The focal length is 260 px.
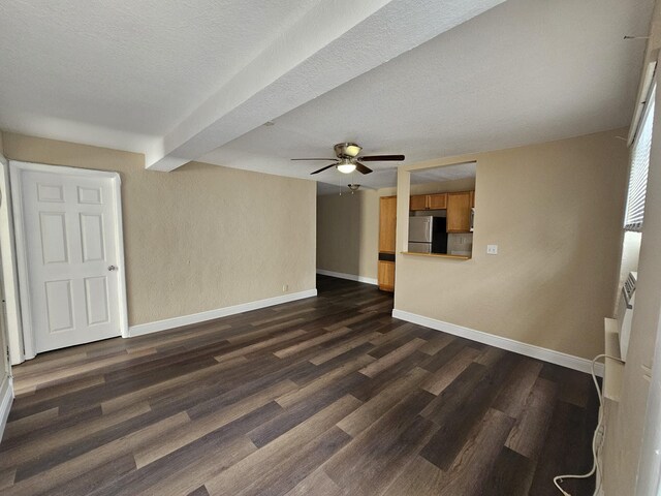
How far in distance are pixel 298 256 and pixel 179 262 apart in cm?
211

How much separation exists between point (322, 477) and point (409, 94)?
252 cm

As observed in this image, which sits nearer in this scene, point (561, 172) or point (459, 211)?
point (561, 172)

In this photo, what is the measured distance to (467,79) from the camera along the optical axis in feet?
5.42

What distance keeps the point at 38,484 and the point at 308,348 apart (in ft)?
6.94

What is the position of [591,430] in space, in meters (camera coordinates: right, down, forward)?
(1.86, 1.30, 1.85)

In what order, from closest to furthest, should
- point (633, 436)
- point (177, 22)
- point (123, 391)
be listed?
point (633, 436) → point (177, 22) → point (123, 391)

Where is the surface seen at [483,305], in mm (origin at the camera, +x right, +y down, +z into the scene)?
(1924, 719, 3252)

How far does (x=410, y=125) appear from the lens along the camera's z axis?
244cm

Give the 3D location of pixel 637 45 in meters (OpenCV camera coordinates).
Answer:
(1.58, -1.04, 1.33)

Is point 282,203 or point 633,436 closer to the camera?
point 633,436

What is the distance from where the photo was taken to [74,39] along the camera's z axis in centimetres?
135

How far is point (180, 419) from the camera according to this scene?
1.93m

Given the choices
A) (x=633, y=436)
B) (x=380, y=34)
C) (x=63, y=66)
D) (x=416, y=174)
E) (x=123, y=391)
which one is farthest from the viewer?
(x=416, y=174)

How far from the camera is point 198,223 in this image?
12.6 feet

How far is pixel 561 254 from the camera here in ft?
8.94

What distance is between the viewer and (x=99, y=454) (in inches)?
64.1

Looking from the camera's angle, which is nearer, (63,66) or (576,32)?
(576,32)

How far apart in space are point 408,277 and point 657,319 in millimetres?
3423

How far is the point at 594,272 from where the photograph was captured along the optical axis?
2559mm

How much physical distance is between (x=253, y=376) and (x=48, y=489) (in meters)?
1.34

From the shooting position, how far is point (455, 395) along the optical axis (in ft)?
7.30

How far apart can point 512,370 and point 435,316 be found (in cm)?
116
